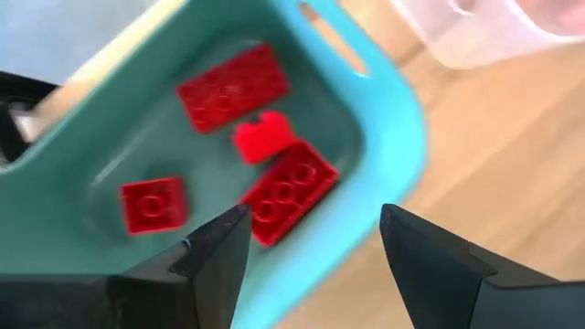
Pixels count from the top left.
Counting pixel rows from the top of the image, which of the small red studded plastic brick at (153, 197) or the red block at (242, 83) has the lower row index?
(A) the small red studded plastic brick
(B) the red block
B
Which side of the photo is the small red studded plastic brick at (153, 197) not on, left or right?
(A) right
(B) left
A
From the camera's view, to catch the small red studded plastic brick at (153, 197) before it topples sideways into the red block at (242, 83), put the support on its right or left side?
(A) right
(B) left
A
Turn the image a quarter turn counterclockwise. Which of the small red studded plastic brick at (153, 197) or the red block at (242, 83) would then be further left?
(A) the small red studded plastic brick
(B) the red block
B
